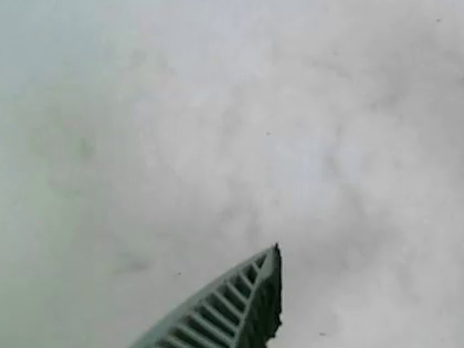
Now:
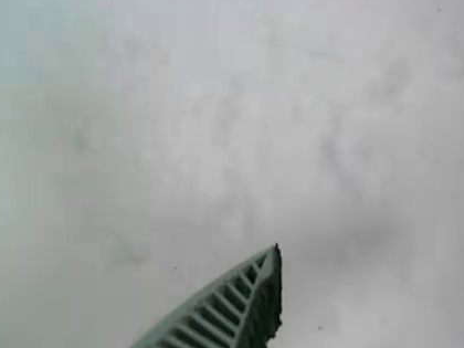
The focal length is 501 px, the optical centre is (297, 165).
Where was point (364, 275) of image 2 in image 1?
[364, 281]
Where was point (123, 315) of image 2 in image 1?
[127, 320]
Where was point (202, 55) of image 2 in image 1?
[206, 64]
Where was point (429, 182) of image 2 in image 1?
[429, 190]
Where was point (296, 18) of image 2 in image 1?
[298, 28]
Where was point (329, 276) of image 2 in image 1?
[331, 282]
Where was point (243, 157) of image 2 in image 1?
[246, 164]
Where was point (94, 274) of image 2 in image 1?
[99, 279]
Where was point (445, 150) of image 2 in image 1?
[445, 158]
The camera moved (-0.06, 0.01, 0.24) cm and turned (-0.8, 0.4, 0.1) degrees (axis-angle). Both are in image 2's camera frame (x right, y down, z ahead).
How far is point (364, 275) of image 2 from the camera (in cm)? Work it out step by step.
Same point in image 1: (364, 281)
Lens distortion: small
Corrected for the turn = (364, 281) rotated by (0.8, -0.4, -0.1) degrees = (360, 273)
Disparity in x = 360 - 364 = -4 px, too small to triangulate
Estimated depth ~ 15.4 cm
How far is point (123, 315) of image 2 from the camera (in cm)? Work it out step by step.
Same point in image 1: (127, 320)
Lens distortion: small
Corrected for the turn = (127, 320) rotated by (0.8, -0.4, -0.1) degrees = (124, 313)
Disparity in y = 313 - 315 = -2 px, too small to triangulate
Estimated depth ~ 16.2 cm
